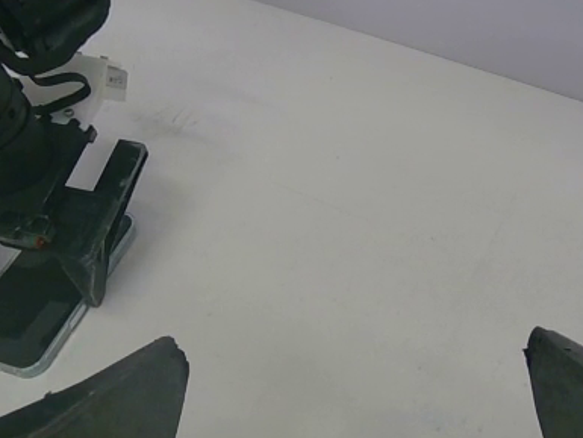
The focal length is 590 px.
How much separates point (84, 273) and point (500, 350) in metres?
0.293

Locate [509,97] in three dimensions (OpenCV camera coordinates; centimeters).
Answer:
(22.6, -12.6, 60.3)

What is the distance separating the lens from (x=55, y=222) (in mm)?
400

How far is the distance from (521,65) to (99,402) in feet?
1.997

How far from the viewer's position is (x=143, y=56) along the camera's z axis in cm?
67.8

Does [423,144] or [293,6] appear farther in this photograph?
[293,6]

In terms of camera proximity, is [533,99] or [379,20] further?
[379,20]

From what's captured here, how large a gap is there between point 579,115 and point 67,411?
59.7cm

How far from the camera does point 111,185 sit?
16.72 inches

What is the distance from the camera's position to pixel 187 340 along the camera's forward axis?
0.430 metres

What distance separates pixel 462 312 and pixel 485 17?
332mm

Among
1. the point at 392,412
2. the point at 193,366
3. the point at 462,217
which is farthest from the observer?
the point at 462,217

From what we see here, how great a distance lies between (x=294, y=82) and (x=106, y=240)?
294 millimetres

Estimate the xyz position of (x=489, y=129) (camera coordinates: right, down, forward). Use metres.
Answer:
(0.195, -0.088, 0.571)

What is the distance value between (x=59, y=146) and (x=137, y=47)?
0.319 m

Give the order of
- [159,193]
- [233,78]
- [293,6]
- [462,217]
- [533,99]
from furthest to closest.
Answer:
[293,6], [233,78], [533,99], [159,193], [462,217]

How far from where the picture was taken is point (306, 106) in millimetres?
607

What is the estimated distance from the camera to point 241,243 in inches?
19.27

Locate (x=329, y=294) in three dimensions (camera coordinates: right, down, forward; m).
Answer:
(0.029, 0.058, 0.449)

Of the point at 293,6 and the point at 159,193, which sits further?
the point at 293,6

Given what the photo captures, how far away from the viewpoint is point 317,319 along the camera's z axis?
435mm

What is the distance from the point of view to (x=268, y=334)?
0.429m

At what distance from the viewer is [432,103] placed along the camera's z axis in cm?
60.2
